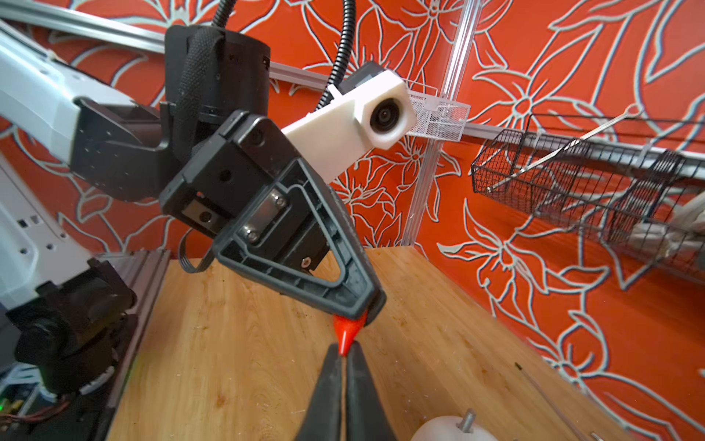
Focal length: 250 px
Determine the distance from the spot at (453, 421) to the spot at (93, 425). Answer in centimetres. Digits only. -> 40.7
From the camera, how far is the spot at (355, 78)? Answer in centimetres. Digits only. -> 17.5
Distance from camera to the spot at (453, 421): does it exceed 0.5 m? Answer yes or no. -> no
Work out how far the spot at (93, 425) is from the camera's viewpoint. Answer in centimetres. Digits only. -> 28.6
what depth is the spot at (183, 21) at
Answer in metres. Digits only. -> 0.475
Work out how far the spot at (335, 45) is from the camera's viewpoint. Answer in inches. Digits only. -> 23.5
